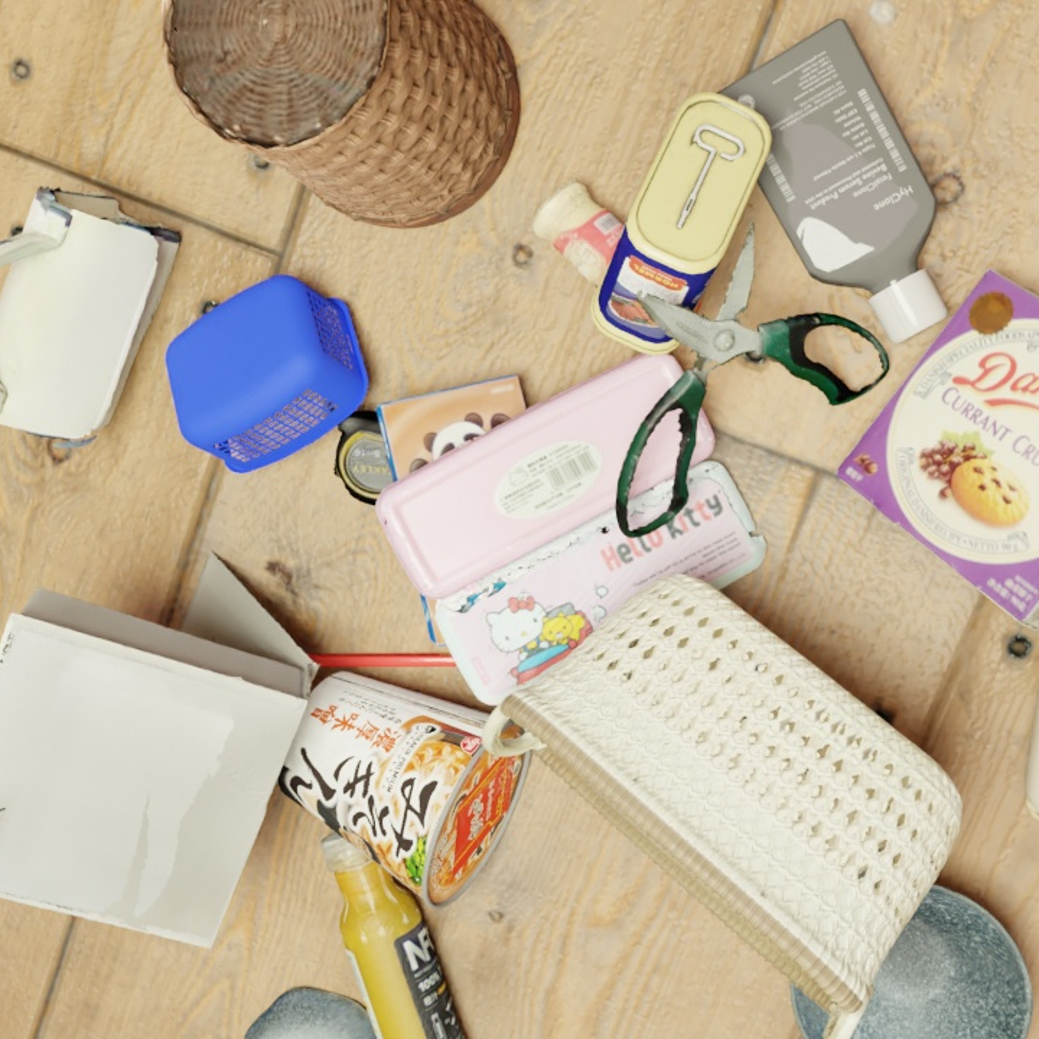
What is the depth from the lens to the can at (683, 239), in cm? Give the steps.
Opposite edges: (741, 102), (623, 344)
Actual span across the view ≈ 14.8 cm
Span in the image = √((741 - 623)² + (344 - 102)²) = 269 px
Focal length ≈ 1320 px
Distance from the camera = focal length × actual span / span in the image = 1320 × 14.8 / 269 = 72.6 cm
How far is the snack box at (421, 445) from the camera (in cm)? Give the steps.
Opposite edges: (385, 402), (442, 644)
Actual span across the view ≈ 15.2 cm
Span in the image = √((442 - 385)² + (644 - 402)²) = 249 px
Distance from the camera = focal length × actual span / span in the image = 1320 × 15.2 / 249 = 80.6 cm
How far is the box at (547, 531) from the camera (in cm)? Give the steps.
Opposite edges: (411, 583), (711, 430)
Actual span across the view ≈ 19.9 cm
Span in the image = √((711 - 411)² + (583 - 430)²) = 337 px
Distance from the camera = focal length × actual span / span in the image = 1320 × 19.9 / 337 = 77.9 cm
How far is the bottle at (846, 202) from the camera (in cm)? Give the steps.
Opposite edges: (779, 55), (922, 332)
Actual span across the view ≈ 17.8 cm
Span in the image = √((922 - 779)² + (332 - 55)²) = 312 px
Distance from the camera = focal length × actual span / span in the image = 1320 × 17.8 / 312 = 75.3 cm
